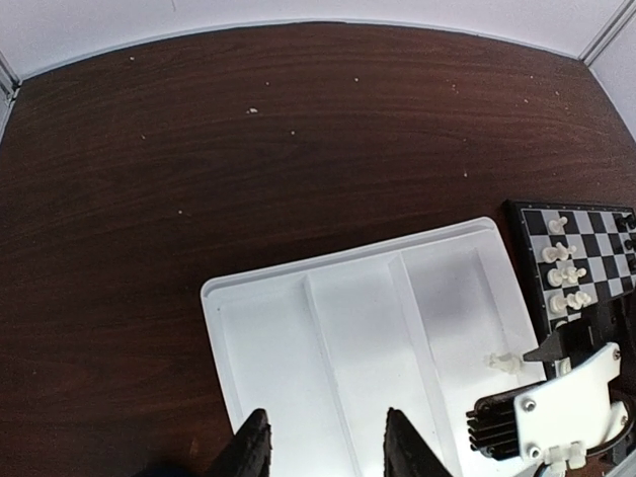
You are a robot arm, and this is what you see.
Query: Can you tell how far the spot at pixel x=50, y=151 is from the camera? No need to be exact.
Result: about 32cm
Query: Camera distance of the spot at pixel x=417, y=208? No need to be exact.
Result: about 34cm
Query: Does the spot at pixel x=42, y=393 sit beyond the 57cm mark from the camera? (Y/N)
Result: N
Query: Tell me whether the spot at pixel x=495, y=215 is closer to the camera than the spot at pixel x=164, y=413. (Y/N)
Result: N
Query: Can you tell me which is farther away, the spot at pixel x=431, y=330 or the spot at pixel x=329, y=192?
Result: the spot at pixel x=329, y=192
